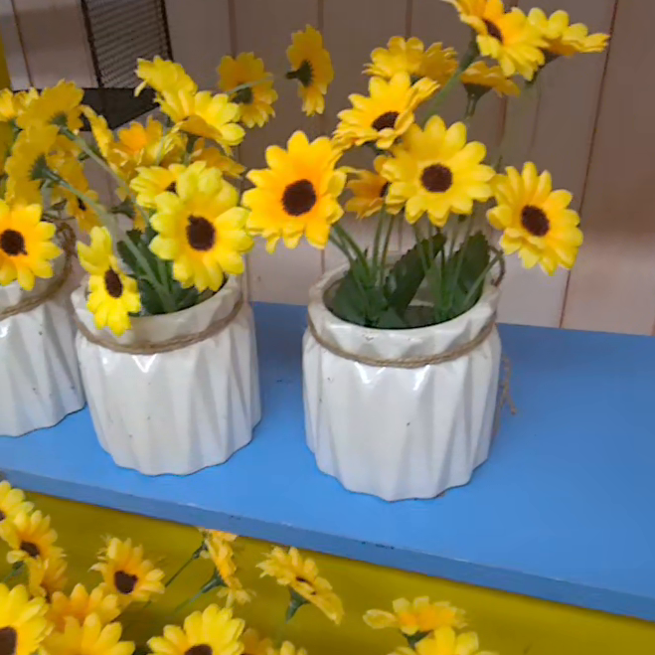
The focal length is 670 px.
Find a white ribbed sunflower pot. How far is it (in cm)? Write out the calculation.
Location: (173, 390)
Edge pixels: (82, 386), (256, 370)
Size in pixels = √((256 − 82)² + (386 − 370)²) = 175 px
Physical size ≈ 8.6 cm
Depth = focal length × physical size / size in pixels = 670 × 8.6 / 175 = 32.9 cm
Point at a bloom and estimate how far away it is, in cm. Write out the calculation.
Location: (292, 199)
Edge pixels: (288, 140), (299, 241)
Size in pixels = √((299 − 288)² + (241 − 140)²) = 102 px
Physical size ≈ 3.3 cm
Depth = focal length × physical size / size in pixels = 670 × 3.3 / 102 = 21.7 cm
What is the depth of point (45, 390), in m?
0.38
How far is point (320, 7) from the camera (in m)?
0.53
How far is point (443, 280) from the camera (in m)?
0.28
